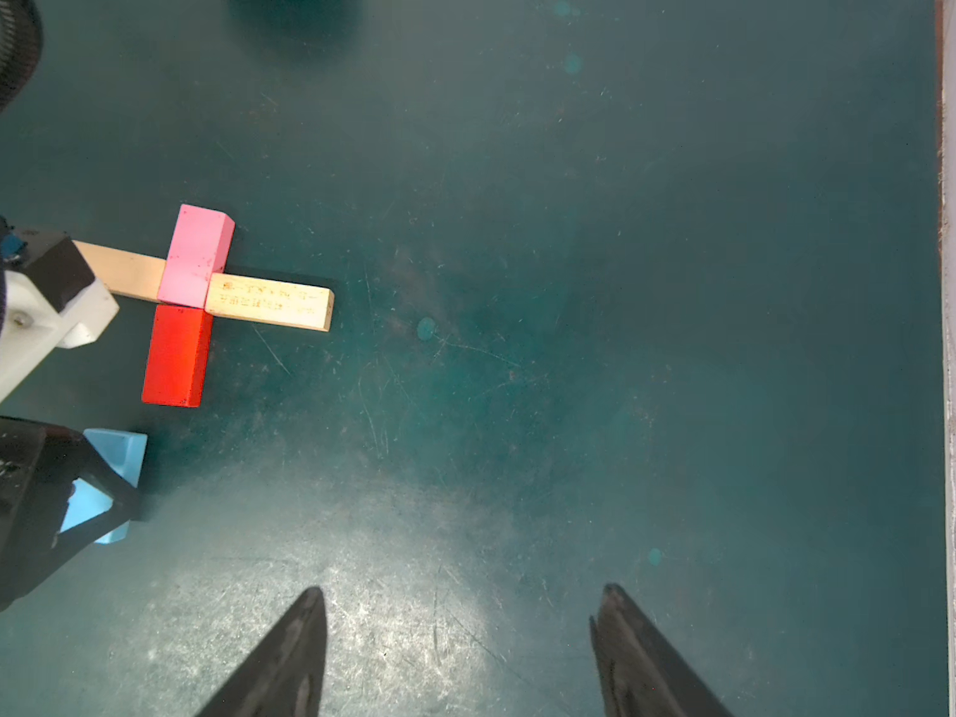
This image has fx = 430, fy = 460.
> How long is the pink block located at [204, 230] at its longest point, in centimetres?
Roughly 6.3cm
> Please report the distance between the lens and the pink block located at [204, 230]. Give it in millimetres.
Roughly 282mm
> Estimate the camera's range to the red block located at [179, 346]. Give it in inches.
Roughly 10.7in
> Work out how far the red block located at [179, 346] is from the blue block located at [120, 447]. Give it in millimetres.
Roughly 66mm
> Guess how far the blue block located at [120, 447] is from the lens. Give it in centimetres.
Roughly 25.9cm
